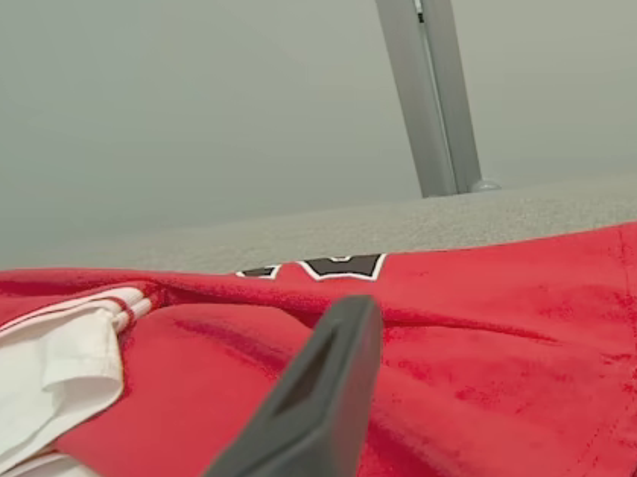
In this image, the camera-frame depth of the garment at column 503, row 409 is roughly twenty-five centimetres.
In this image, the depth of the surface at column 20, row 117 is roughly ninety-three centimetres.
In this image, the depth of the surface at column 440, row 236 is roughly forty-four centimetres.
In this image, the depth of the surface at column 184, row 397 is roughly thirty-one centimetres.
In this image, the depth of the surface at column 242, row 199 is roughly ninety centimetres.
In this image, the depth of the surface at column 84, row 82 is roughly eighty-nine centimetres.
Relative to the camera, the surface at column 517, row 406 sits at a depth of twenty-five centimetres.
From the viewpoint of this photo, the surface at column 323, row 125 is eighty-three centimetres away.
